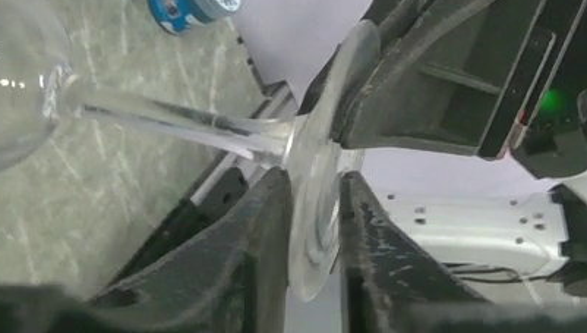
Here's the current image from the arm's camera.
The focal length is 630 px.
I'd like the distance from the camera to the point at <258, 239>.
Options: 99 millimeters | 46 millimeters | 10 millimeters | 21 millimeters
99 millimeters
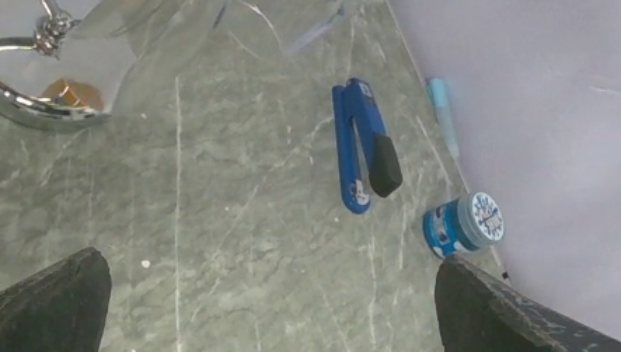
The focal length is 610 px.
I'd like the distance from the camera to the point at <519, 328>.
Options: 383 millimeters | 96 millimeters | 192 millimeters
96 millimeters
